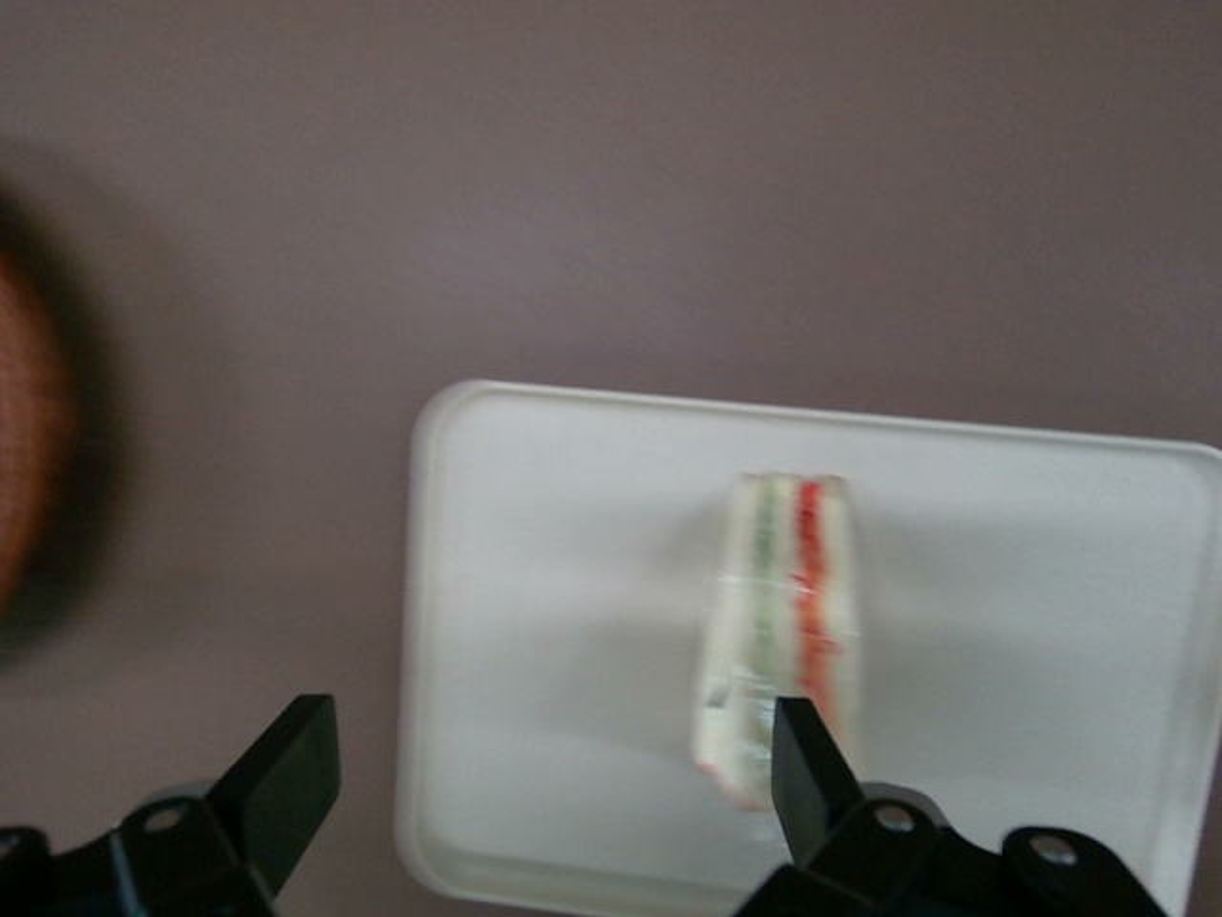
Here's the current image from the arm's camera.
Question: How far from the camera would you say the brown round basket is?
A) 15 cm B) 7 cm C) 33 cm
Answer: C) 33 cm

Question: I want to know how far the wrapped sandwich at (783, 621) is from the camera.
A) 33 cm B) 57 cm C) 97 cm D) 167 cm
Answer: A) 33 cm

